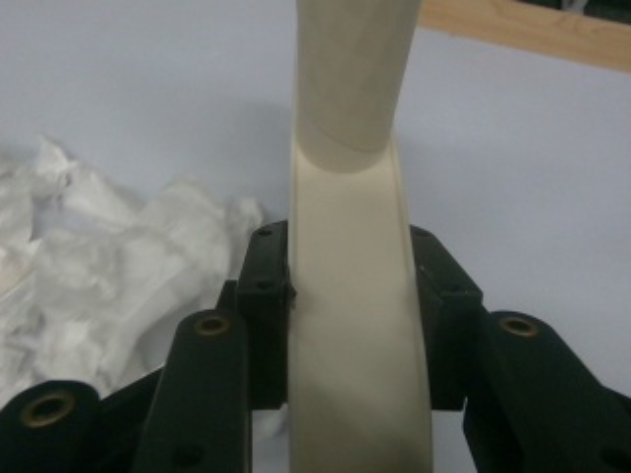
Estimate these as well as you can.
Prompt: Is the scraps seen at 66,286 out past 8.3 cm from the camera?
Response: yes

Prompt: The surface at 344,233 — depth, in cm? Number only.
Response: 9.3

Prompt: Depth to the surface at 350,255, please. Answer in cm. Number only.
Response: 9.0

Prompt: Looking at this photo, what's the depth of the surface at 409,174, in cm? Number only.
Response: 22.5

